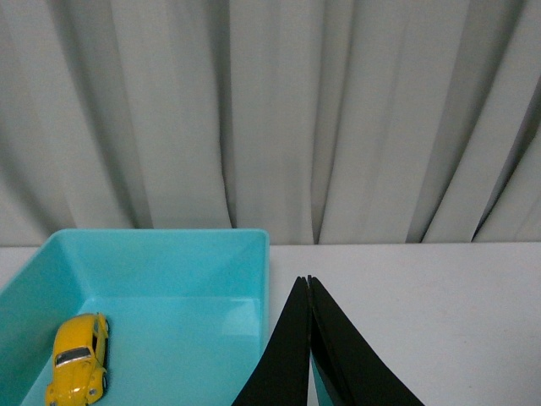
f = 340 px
[request] Work out which of point (123, 390) and point (183, 95) is closer to the camera. Use a full sentence.
[reply] In the depth comparison of point (123, 390) and point (183, 95), the closer one is point (123, 390).
[request] Is it point (281, 82) or point (57, 199) that's farther from the camera? Use a full sentence.
[reply] Of point (281, 82) and point (57, 199), the one farther from the camera is point (57, 199).
[request] Point (441, 23) — depth? Round it. Use a full sentence.
[reply] From where the picture was taken, point (441, 23) is about 35 cm away.
[request] Find the depth of point (522, 336). Round it. Use a full sentence.
[reply] The estimated depth of point (522, 336) from the camera is 39 cm.
[request] How far back from the lens is point (423, 74)? Round it. Use a full sentence.
[reply] The camera sees point (423, 74) at a depth of 37 cm.
